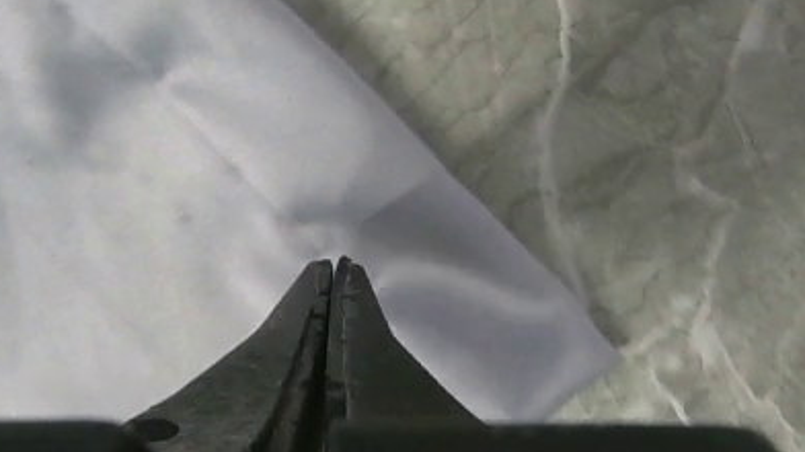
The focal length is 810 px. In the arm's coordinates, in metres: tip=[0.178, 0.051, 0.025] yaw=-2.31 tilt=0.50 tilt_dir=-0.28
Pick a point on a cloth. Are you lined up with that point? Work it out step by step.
Cloth: pixel (21, 153)
Where the gripper would land: (353, 251)
Error right in the picture: about -0.068 m
Error up in the picture: about 0.017 m
Picture right, in the arm's axes = (cos(yaw), sin(yaw)) = (cos(-2.31), sin(-2.31)) = (-0.674, -0.739)
Picture up, in the arm's axes = (-sin(yaw), cos(yaw)) = (0.739, -0.674)
Move = error right * picture right + error up * picture up = -0.068 * (-0.674, -0.739) + 0.017 * (0.739, -0.674) = (0.058, 0.039) m
Target = tip + move = (0.178, 0.051) + (0.058, 0.039) = (0.236, 0.090) m
Length of the move = sqrt(0.058^2 + 0.039^2) = 0.070 m
Lined up (within 0.02 m)? 0.070 >= 0.02, so no
